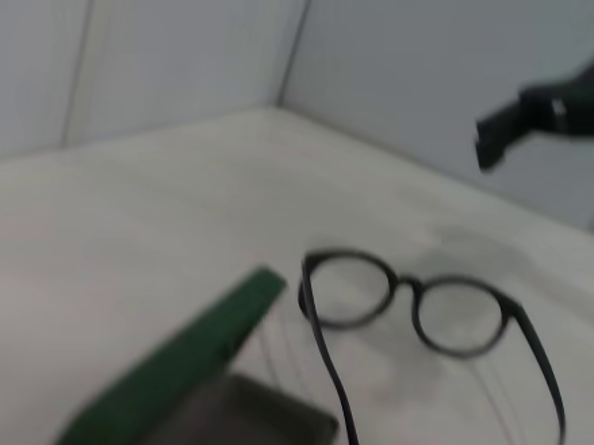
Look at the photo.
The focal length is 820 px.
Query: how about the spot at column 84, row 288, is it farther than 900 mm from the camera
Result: no
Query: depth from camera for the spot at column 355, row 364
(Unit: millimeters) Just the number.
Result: 497
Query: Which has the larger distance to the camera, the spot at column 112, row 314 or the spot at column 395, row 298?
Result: spot at column 395, row 298
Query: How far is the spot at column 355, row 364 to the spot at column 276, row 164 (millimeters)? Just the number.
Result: 340
